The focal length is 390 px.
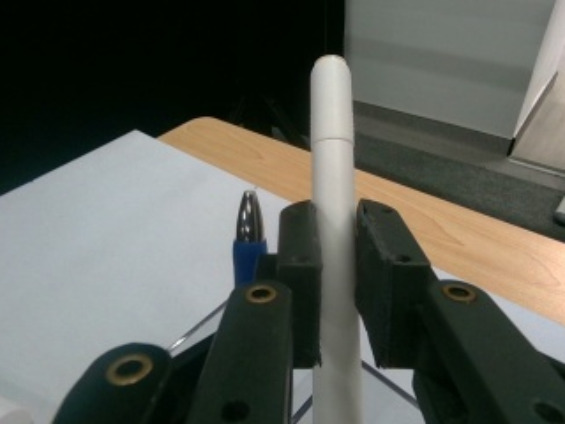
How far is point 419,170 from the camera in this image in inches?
56.03

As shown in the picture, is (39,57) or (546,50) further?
(546,50)

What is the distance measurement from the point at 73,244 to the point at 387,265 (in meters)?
0.313

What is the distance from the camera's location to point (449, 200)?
1.280 meters

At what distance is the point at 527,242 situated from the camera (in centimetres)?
30.0

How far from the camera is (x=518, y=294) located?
26.5 centimetres

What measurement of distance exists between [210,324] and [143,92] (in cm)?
83.0

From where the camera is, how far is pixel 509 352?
5.2cm

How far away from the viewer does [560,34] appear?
1470 mm

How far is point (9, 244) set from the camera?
327 mm

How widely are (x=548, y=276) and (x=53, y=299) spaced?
14.11 inches

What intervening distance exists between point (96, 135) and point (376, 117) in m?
1.246

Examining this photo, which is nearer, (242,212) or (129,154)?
(242,212)

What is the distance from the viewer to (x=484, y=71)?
4.481ft

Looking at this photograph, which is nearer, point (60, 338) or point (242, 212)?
point (242, 212)

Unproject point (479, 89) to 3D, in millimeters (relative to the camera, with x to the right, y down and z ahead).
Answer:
(745, -465, 1409)

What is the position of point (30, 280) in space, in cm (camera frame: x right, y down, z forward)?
(-18.7, 5.1, 29.4)
